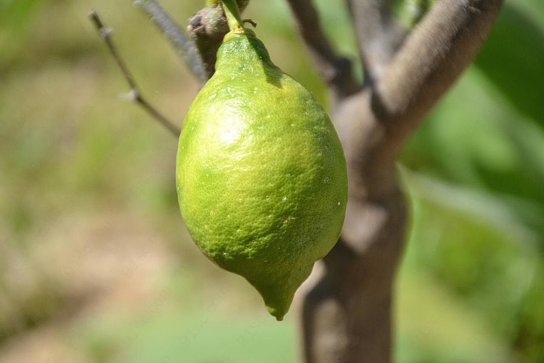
**Edge to edge, how wide is the lemon fruit @ (260, 172)? A rough figure will do.**
about 0.06 meters

**How much length does the lemon fruit @ (260, 172) have? A rough figure will do.**
about 0.10 meters

**What distance is the lemon fruit @ (260, 172) from the camera at? A rough figure will do.**
about 0.29 meters

